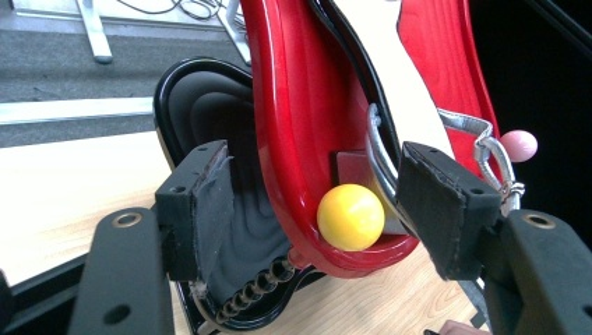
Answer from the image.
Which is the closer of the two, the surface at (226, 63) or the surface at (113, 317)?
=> surface at (113, 317)
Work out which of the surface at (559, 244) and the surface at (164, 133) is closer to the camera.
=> surface at (559, 244)
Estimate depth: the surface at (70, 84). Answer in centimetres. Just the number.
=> 118.5
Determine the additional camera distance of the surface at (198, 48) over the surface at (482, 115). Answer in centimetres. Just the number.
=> 134.8
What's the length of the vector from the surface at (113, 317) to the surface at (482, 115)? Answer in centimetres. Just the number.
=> 35.2
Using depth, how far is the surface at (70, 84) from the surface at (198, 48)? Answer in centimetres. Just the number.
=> 67.8
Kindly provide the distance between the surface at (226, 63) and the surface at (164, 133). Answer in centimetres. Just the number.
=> 11.1
